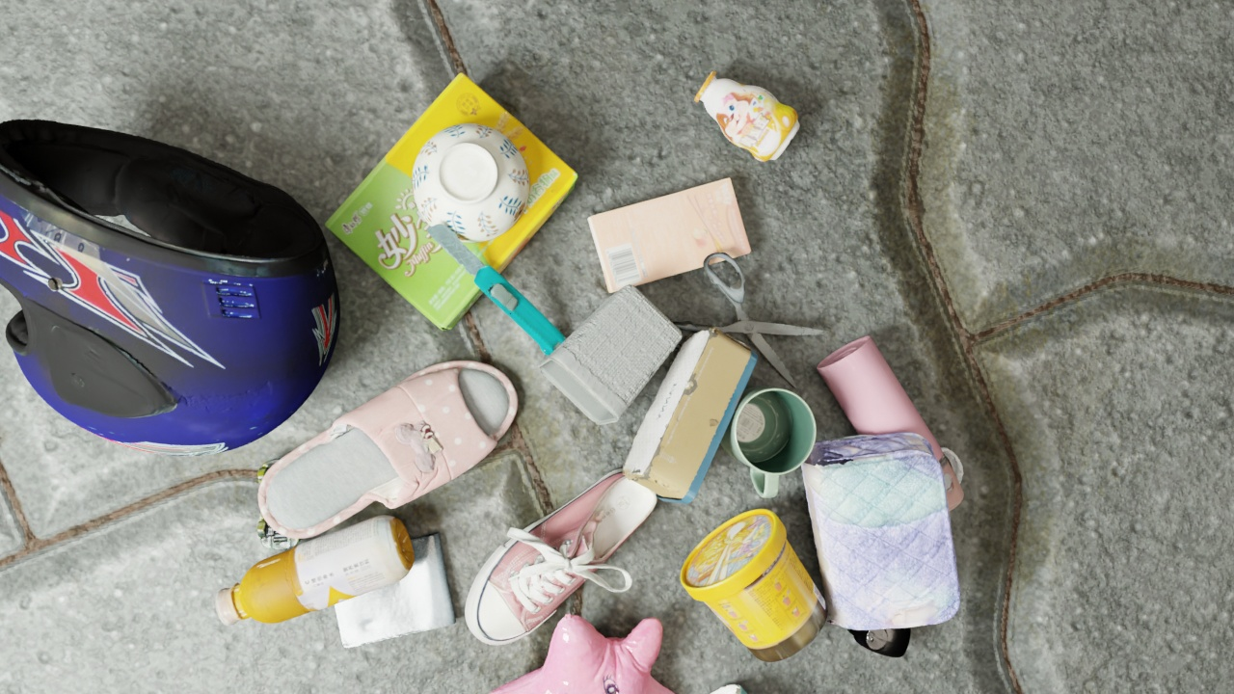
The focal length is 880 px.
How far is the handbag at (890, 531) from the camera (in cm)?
89.8
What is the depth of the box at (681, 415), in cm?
88.3
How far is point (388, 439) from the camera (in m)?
0.858
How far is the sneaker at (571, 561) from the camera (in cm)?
89.5
